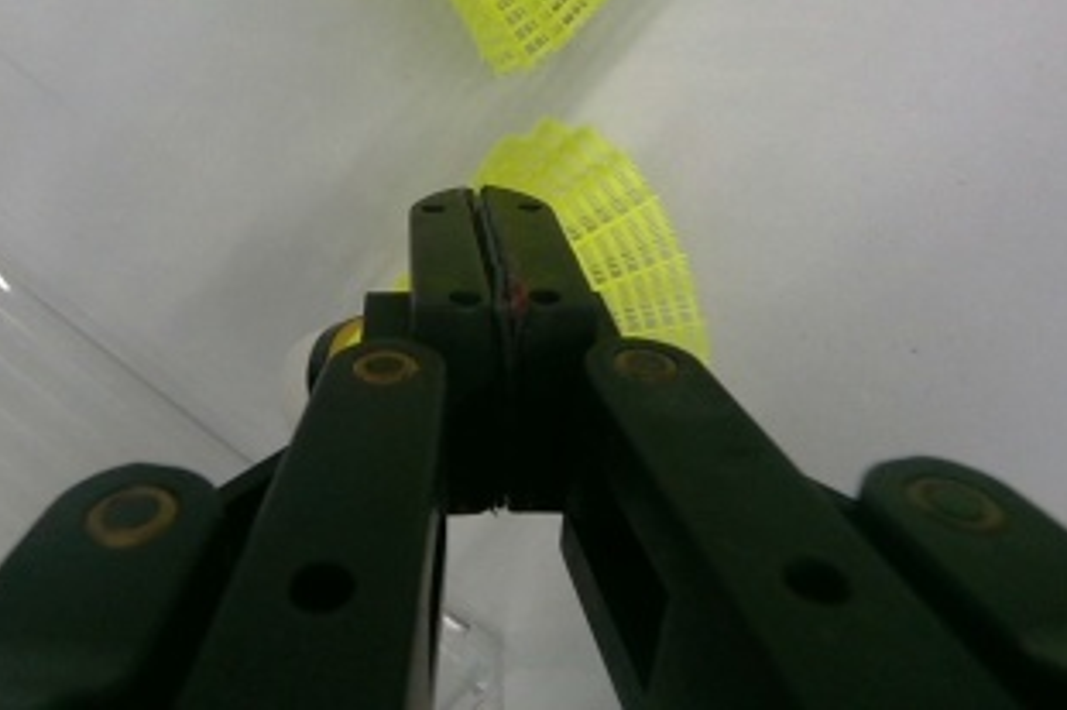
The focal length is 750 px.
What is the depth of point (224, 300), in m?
0.166
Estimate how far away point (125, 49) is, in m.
0.157
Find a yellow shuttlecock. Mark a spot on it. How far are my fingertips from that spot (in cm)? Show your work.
Where the fingertips would meet: pixel (469, 266), depth: about 10.8 cm
Yellow shuttlecock: pixel (560, 166), depth: about 15.3 cm
Ahead = object depth - fingertip depth = 15.3 - 10.8 = 4.5 cm
Right of the fingertips: about 2.1 cm
Down from the fingertips: about -2.3 cm
Straight-line distance = sqrt(ahead^2 + right^2 + down^2) = sqrt(4.5^2 + 2.1^2 + (-2.3)^2) = 5.5 cm
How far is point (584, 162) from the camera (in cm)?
15.3
